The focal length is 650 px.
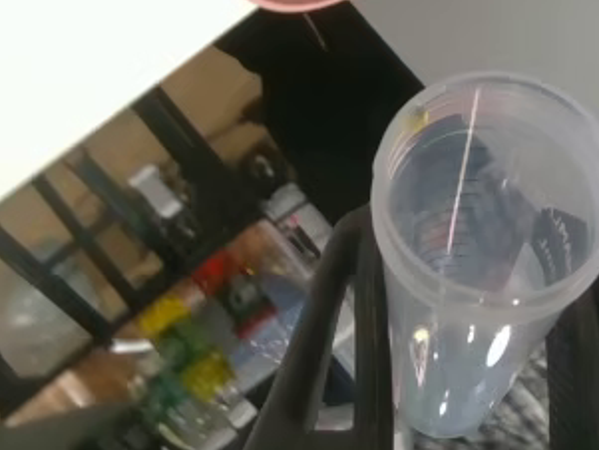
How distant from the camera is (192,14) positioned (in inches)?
13.56

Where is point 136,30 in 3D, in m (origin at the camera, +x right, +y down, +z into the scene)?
(-0.075, -0.091, 0.328)

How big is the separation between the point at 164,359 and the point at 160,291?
0.288ft

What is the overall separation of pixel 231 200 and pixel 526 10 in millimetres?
553

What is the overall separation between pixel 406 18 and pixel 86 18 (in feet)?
1.237

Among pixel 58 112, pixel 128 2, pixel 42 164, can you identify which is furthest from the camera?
pixel 42 164

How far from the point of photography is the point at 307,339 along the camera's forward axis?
0.096 metres

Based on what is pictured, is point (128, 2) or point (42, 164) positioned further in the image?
point (42, 164)

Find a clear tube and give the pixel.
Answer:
(484,251)

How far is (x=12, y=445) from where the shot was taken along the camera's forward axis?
1.948m

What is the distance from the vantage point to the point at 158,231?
0.989 meters

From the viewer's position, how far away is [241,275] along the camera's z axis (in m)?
0.863

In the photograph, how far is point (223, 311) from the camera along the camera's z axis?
850mm

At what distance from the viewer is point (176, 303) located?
865 mm

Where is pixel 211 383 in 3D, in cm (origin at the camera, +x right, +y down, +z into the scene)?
(-10.9, 20.5, 85.4)

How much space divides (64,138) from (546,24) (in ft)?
1.070

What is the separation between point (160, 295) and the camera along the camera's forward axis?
87.7 centimetres
